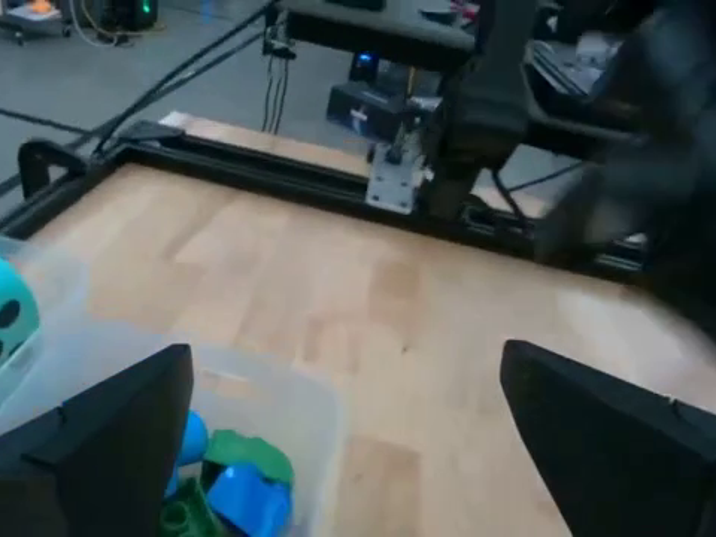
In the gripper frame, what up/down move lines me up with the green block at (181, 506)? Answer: Down by 4.9 in.
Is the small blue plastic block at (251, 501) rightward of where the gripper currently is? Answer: No.
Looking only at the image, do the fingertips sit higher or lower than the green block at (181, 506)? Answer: Higher.
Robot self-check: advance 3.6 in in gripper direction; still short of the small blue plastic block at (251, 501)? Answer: No.
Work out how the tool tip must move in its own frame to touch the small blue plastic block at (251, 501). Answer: Left by 1.2 in, down by 4.1 in and forward by 2.4 in.
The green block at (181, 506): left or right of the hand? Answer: left
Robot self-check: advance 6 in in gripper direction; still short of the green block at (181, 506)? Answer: No.
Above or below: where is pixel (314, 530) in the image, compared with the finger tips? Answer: Below.
